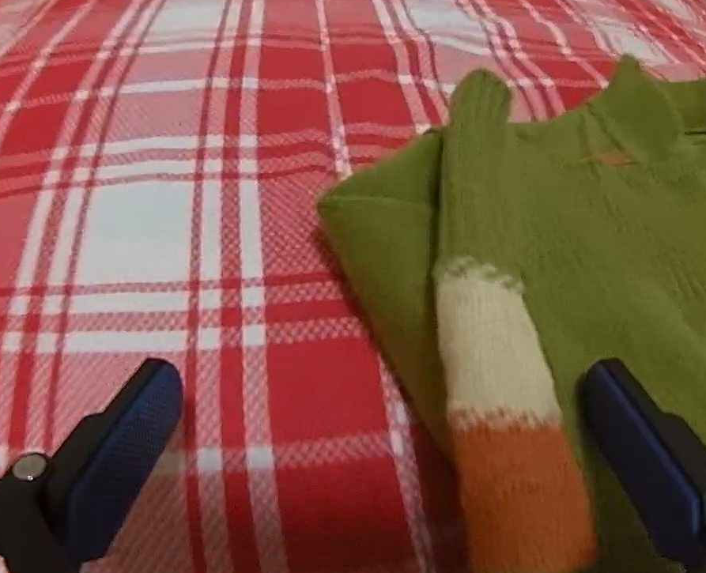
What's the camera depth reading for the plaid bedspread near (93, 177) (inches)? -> 6.8 inches.
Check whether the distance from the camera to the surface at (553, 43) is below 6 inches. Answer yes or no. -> No.
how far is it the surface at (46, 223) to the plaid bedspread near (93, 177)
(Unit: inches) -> 1.1 inches.
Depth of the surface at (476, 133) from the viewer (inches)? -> 5.6 inches.
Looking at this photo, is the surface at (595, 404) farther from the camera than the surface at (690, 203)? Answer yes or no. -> No.
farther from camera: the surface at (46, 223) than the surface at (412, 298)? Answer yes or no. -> Yes.
